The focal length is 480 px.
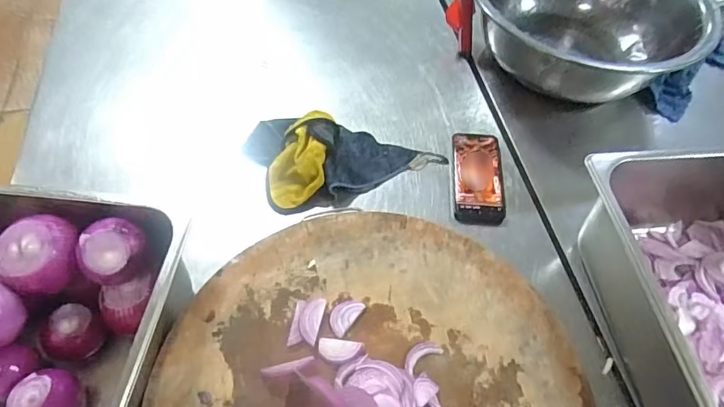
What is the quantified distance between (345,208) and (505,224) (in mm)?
242

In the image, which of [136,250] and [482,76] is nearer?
[136,250]

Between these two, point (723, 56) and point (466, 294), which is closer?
point (466, 294)

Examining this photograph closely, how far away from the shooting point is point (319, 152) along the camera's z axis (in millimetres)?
743

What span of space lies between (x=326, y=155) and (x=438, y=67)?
0.339 meters

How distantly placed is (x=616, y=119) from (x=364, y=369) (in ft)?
2.225

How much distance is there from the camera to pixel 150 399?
1.675 feet

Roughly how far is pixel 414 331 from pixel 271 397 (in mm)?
172

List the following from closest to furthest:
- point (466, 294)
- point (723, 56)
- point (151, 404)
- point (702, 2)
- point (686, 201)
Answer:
point (151, 404) < point (466, 294) < point (686, 201) < point (702, 2) < point (723, 56)

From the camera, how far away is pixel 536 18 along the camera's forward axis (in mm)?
1030

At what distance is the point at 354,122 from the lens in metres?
0.848

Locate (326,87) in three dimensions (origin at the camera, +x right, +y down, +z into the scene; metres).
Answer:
(-0.067, -0.221, 0.924)

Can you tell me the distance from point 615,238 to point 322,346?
1.179 ft

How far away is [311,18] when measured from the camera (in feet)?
3.490

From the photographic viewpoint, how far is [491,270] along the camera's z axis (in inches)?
23.62

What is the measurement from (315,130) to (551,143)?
1.356 ft

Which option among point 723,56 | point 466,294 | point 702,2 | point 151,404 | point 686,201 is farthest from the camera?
point 723,56

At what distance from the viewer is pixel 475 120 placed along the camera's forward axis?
0.856 meters

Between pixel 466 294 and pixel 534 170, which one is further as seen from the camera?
pixel 534 170

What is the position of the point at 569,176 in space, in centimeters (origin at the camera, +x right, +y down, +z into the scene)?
(33.8, -4.4, 78.9)

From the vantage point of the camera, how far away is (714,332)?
0.540m

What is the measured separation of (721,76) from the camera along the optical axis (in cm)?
95.5

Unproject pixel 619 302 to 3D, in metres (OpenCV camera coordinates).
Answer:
(0.317, 0.122, 0.597)
